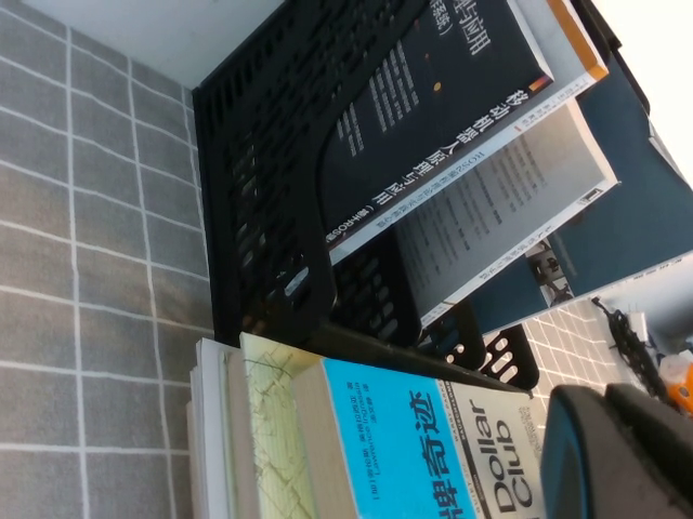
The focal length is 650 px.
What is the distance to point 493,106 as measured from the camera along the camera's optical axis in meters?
0.328

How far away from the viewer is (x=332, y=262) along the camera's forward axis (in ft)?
1.356

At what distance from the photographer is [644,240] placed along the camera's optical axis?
50.0 cm

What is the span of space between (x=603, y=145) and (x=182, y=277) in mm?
360

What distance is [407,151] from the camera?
361 millimetres

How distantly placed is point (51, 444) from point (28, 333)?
57 mm

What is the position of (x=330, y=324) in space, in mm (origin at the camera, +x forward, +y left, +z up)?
(364, 7, -32)

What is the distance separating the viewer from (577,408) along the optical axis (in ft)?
0.325

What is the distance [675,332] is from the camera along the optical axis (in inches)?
54.19

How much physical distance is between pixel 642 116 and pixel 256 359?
39.2cm

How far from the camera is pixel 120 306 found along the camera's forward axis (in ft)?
1.240

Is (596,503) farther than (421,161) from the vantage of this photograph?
No

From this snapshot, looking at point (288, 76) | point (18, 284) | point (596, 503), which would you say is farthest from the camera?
point (288, 76)

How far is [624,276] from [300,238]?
261mm

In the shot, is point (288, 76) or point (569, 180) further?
point (288, 76)

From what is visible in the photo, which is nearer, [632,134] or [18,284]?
[18,284]

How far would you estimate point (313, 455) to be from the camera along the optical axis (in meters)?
0.329

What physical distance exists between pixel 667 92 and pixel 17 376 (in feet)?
2.204

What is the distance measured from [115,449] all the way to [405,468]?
152 millimetres

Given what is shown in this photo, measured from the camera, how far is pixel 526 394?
0.541 metres

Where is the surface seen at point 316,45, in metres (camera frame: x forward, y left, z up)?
(0.444, 0.018, 0.151)

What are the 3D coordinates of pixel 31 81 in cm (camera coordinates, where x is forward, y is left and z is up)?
(41.4, 19.5, 11.7)

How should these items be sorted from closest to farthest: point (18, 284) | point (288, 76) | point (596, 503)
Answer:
point (596, 503) < point (18, 284) < point (288, 76)
